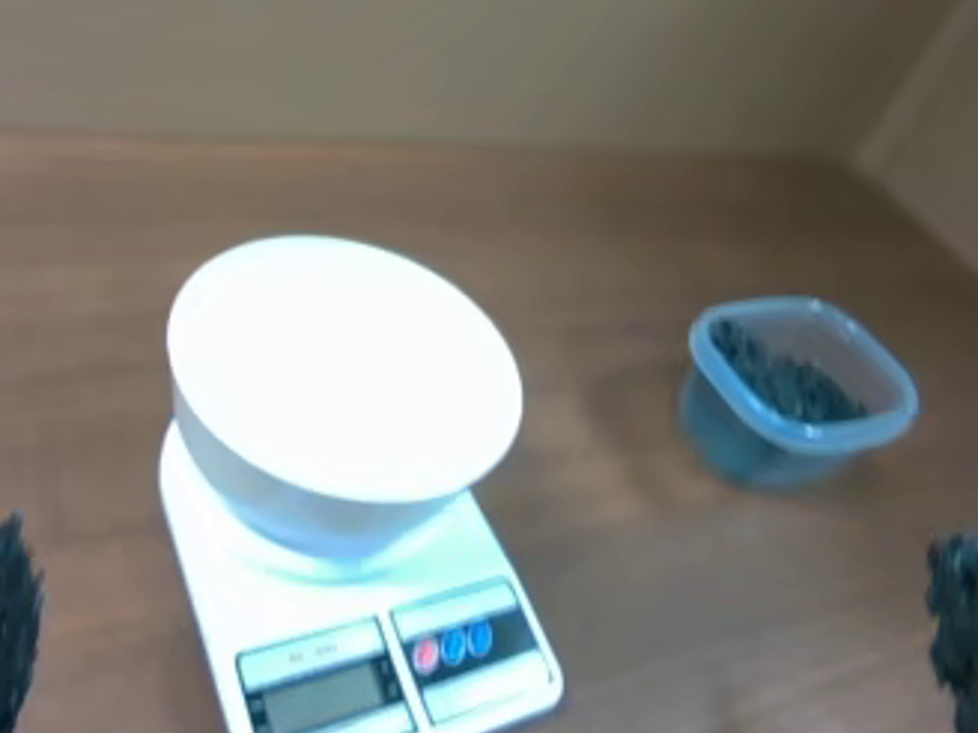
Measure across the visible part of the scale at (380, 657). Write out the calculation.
Physical size ≈ 14.8 cm
Edges: (196, 622), (492, 537)
Size in the image = √((492 - 196)² + (622 - 537)²) = 308 px
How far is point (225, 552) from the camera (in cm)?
43.2
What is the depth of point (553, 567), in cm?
52.2
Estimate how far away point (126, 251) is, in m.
0.60
